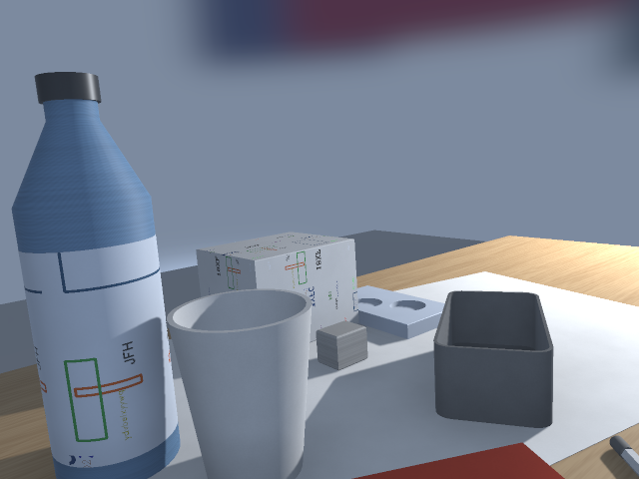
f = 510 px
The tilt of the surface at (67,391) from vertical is 0 degrees.
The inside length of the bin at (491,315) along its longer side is 123 millimeters.
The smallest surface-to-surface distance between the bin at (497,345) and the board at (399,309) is 37 millimeters.
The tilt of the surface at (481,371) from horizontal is 90 degrees.
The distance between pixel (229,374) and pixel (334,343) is 168 millimeters.
